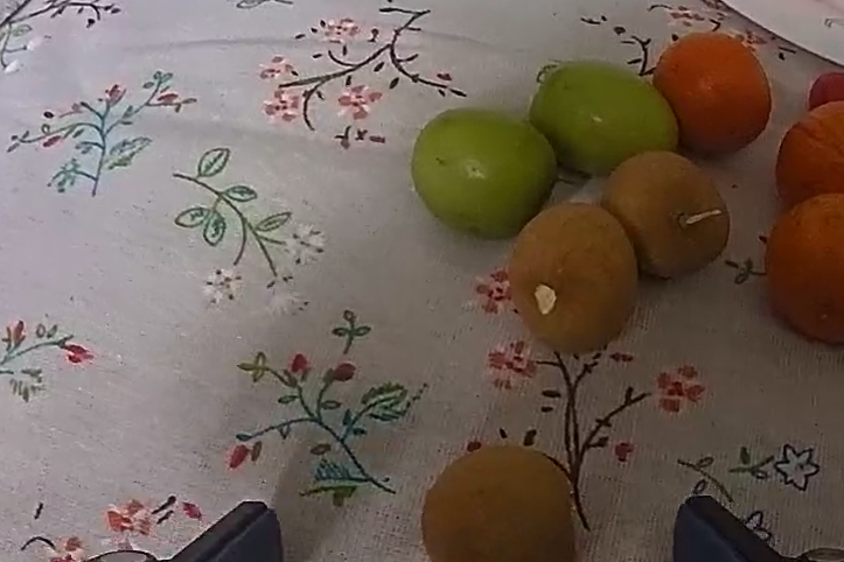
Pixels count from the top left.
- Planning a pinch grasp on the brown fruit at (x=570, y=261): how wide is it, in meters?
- Roughly 0.027 meters.
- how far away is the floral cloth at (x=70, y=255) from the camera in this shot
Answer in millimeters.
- Its depth is about 206 millimeters.
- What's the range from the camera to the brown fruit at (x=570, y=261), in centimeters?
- The depth is 17.6 centimeters.
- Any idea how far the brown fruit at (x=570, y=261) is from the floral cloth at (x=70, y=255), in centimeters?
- Best guess: 12.7 centimeters.
